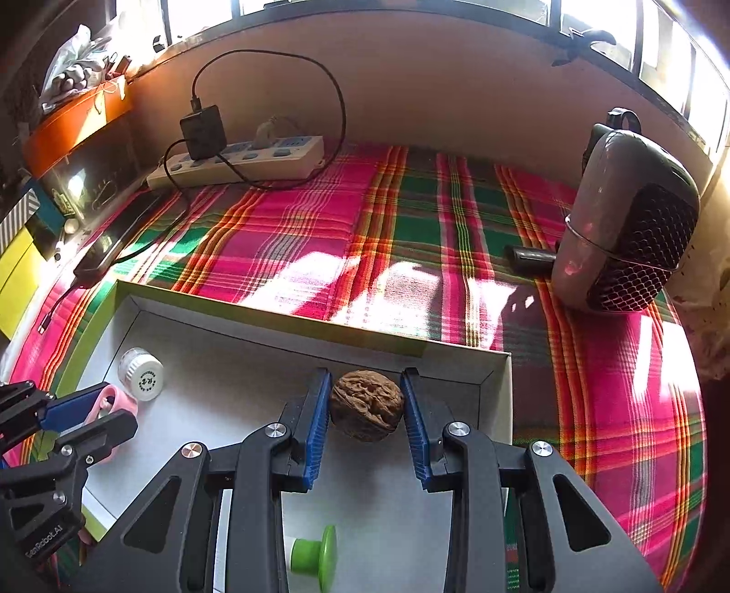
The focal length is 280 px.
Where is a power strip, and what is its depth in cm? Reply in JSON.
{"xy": [295, 157], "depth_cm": 25.3}
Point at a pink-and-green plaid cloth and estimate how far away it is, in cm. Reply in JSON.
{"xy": [396, 239], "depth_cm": 20.6}
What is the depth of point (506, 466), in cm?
6.4
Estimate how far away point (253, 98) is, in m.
0.295
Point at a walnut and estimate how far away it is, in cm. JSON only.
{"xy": [366, 402], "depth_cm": 10.4}
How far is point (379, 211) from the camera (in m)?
0.230
